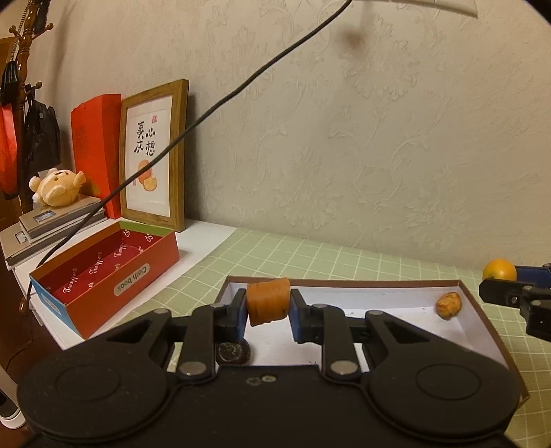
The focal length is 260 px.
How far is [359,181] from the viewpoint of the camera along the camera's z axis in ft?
1.479

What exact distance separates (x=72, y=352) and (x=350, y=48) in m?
0.513

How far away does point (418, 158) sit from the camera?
1.266ft

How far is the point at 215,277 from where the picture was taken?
0.397m

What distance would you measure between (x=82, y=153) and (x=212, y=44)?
1.734ft

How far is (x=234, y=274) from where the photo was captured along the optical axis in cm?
40.7

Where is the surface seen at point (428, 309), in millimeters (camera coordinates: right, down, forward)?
(224, 109, 304)

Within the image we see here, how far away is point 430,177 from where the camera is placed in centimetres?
38.8

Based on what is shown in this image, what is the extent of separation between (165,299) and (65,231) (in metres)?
0.460

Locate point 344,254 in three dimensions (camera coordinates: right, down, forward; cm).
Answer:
(13.2, 3.7, 44.7)

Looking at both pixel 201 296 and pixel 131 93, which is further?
pixel 131 93

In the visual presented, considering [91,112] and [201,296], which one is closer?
[201,296]

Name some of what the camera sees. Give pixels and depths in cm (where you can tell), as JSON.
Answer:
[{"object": "red open box", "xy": [103, 276]}, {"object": "black cable", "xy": [207, 114]}, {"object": "orange carrot-like chunk", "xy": [269, 302], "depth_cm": 13.9}]

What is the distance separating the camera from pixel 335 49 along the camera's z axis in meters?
0.365

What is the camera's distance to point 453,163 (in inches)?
14.11

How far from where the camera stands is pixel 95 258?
1.412 feet

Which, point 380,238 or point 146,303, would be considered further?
point 380,238

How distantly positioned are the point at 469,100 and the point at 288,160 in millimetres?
376
